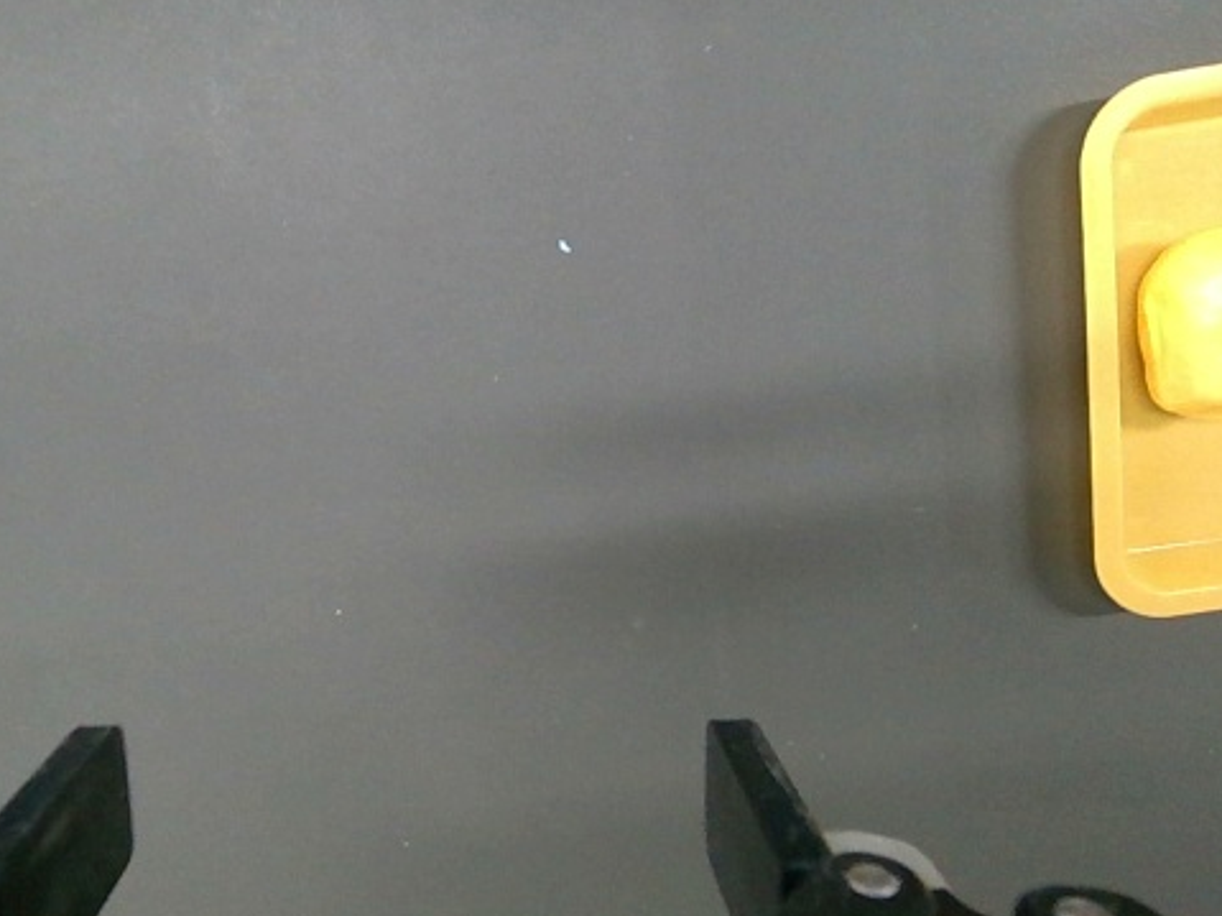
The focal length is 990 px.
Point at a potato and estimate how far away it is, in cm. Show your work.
Location: (1215, 320)
Edge pixels: (1213, 230), (1213, 414)
Apparent span = 414 − 230 = 184 px
Actual span ≈ 8.5 cm
Distance from the camera = focal length × actual span / apparent span = 990 × 8.5 / 184 = 45.7 cm
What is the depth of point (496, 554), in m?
0.518
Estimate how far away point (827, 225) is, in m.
0.482
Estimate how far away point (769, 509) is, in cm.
51.1
